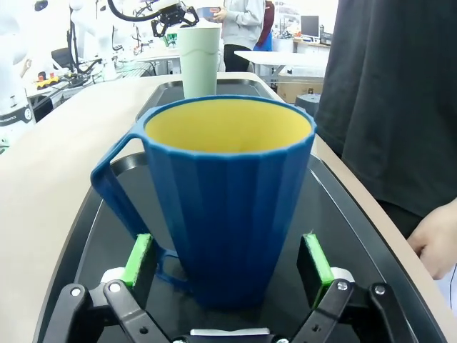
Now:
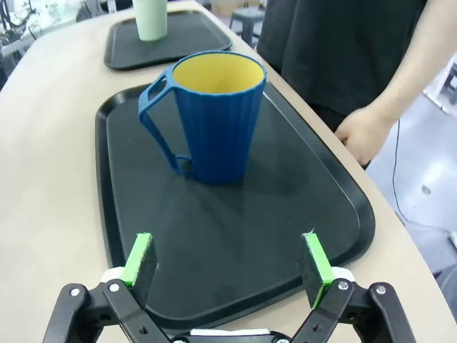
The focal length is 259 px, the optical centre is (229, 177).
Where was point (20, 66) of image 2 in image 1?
[60, 106]
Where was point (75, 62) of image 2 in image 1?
[110, 114]
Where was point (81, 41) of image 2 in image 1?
[126, 95]
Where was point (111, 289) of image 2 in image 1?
on the gripper
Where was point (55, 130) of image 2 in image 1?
[54, 181]
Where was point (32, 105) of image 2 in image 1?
[49, 147]
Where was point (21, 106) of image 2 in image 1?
[40, 145]
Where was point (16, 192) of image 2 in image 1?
out of view
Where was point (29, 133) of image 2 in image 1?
[30, 176]
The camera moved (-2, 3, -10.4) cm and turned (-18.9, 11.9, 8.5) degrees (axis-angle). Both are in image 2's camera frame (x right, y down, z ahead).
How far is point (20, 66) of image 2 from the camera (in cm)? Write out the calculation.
Match in image 1: (60, 106)
Lens distortion: too large to triangulate
Estimated depth: about 49.9 cm
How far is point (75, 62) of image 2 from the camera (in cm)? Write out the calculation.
Match in image 1: (110, 114)
Lens distortion: too large to triangulate
Estimated depth: about 47.1 cm
